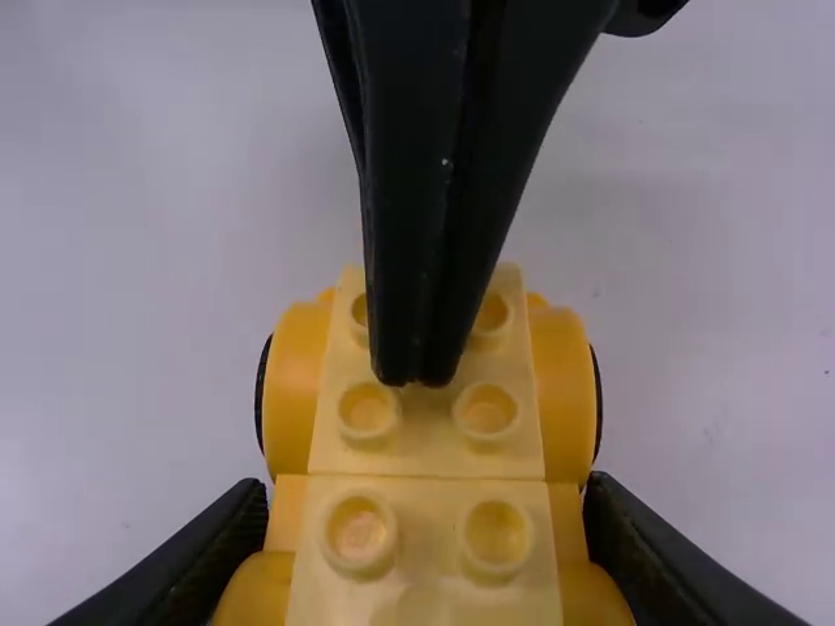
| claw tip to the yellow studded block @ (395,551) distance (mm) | 33 |
